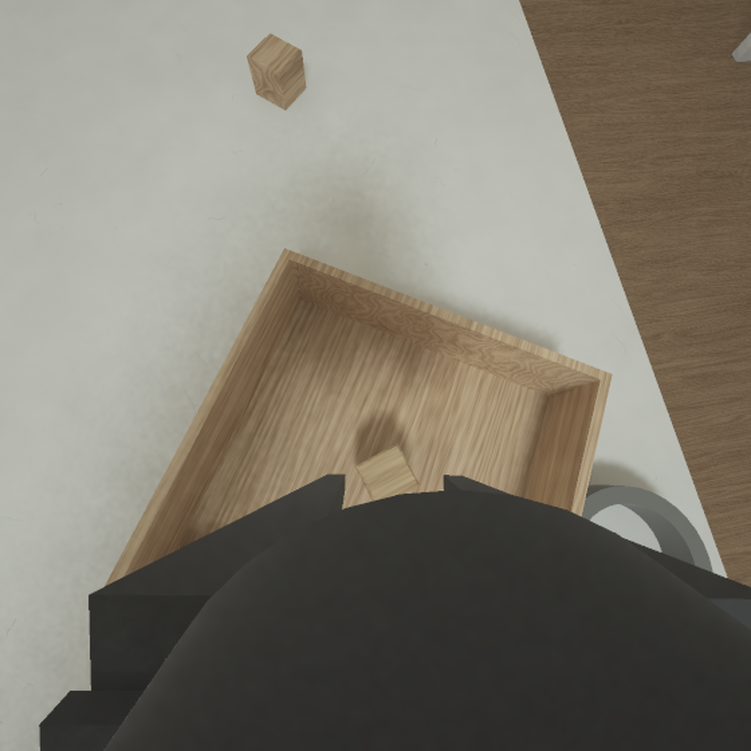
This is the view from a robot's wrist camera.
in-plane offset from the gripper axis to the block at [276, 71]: 0.086 m to the left, 0.283 m up
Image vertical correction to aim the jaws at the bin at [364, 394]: Up
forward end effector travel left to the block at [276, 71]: 0.149 m
